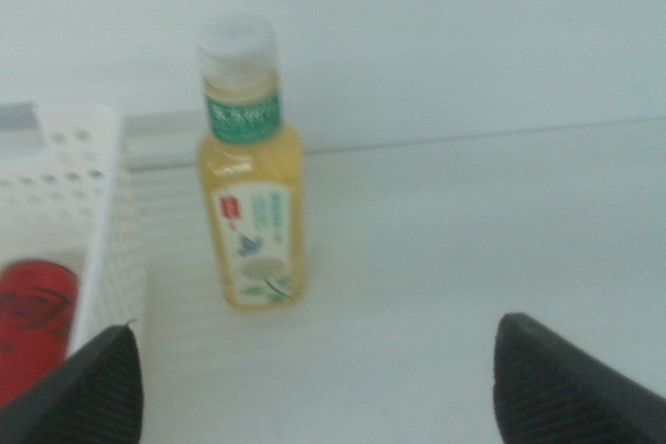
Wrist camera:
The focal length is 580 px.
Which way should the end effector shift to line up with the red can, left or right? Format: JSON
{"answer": "left"}
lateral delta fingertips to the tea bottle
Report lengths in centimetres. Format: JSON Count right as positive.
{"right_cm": -3.0}
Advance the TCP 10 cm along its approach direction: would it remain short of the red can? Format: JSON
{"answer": true}
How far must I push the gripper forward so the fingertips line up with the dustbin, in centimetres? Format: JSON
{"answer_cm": 26.2}
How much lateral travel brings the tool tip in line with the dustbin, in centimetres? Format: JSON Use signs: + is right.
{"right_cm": -14.3}
